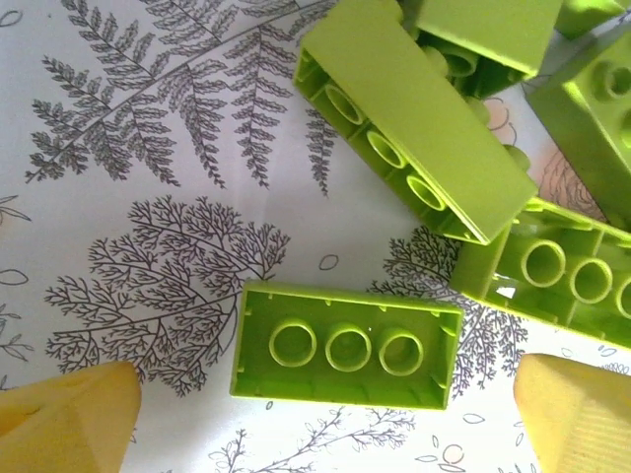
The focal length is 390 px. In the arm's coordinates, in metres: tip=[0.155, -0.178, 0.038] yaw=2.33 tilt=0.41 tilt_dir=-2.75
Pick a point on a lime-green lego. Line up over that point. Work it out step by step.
Lime-green lego: at (327, 345)
Where the gripper would land: (316, 351)
Gap right in the picture: about 0.003 m
Gap up in the picture: about 0.002 m
Picture right, in the arm's axes = (cos(yaw), sin(yaw)) = (cos(2.33), sin(2.33)) = (-0.688, 0.725)
Picture up, in the arm's axes = (-sin(yaw), cos(yaw)) = (-0.725, -0.688)
Move = gap right * picture right + gap up * picture up = 0.003 * (-0.688, 0.725) + 0.002 * (-0.725, -0.688) = (-0.004, 0.001) m
New position = tip + move = (0.155, -0.178) + (-0.004, 0.001) = (0.151, -0.177) m
Length of the move = sqrt((-0.004)^2 + 0.001^2) = 0.004 m
Lined up to begin with (within 0.02 m)? 0.004 < 0.02, so yes
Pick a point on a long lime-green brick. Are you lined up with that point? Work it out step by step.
Long lime-green brick: at (582, 105)
Where the gripper would land: (316, 351)
Gap right in the picture: about 0.075 m
Gap up in the picture: about 0.069 m
Picture right, in the arm's axes = (cos(yaw), sin(yaw)) = (cos(2.33), sin(2.33)) = (-0.688, 0.725)
Picture up, in the arm's axes = (-sin(yaw), cos(yaw)) = (-0.725, -0.688)
Move = gap right * picture right + gap up * picture up = 0.075 * (-0.688, 0.725) + 0.069 * (-0.725, -0.688) = (-0.102, 0.007) m
New position = tip + move = (0.155, -0.178) + (-0.102, 0.007) = (0.053, -0.171) m
Length of the move = sqrt((-0.102)^2 + 0.007^2) = 0.102 m
Lined up (within 0.02 m)? 0.102 >= 0.02, so no
